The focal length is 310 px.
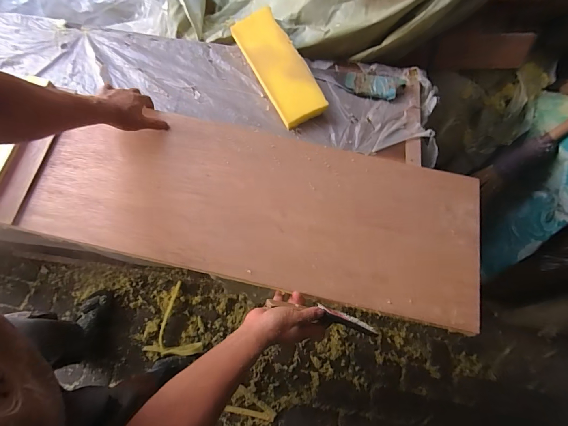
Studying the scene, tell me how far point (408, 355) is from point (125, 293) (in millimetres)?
1134

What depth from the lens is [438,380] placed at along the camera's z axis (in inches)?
48.44

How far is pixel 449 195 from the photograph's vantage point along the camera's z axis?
0.625m

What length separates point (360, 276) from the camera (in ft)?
1.850

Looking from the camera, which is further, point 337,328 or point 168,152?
point 337,328

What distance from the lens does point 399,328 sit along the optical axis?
128.5 centimetres

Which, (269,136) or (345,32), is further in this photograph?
(345,32)

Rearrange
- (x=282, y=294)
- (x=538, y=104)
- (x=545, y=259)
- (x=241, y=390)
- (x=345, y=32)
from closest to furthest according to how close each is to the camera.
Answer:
(x=282, y=294)
(x=345, y=32)
(x=538, y=104)
(x=545, y=259)
(x=241, y=390)

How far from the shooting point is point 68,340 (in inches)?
43.68

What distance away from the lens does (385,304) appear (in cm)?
55.1

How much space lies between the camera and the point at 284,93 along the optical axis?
0.681 m

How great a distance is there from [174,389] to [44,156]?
492 mm

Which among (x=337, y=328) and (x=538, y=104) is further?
(x=337, y=328)

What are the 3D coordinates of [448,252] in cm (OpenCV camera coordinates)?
(29.9, 7.3, 59.8)

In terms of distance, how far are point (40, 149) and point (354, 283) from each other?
632 millimetres

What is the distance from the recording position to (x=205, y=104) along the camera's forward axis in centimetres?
67.9

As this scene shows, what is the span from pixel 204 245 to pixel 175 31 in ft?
2.073

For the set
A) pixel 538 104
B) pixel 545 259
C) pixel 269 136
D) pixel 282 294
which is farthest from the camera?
pixel 545 259

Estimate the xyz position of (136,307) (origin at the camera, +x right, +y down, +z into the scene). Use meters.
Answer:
(-0.578, 0.371, 1.189)

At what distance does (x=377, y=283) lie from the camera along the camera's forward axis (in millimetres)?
561

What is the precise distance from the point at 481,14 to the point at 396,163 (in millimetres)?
402

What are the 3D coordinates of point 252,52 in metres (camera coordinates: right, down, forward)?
(-0.073, -0.359, 0.702)

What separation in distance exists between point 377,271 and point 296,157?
264 millimetres
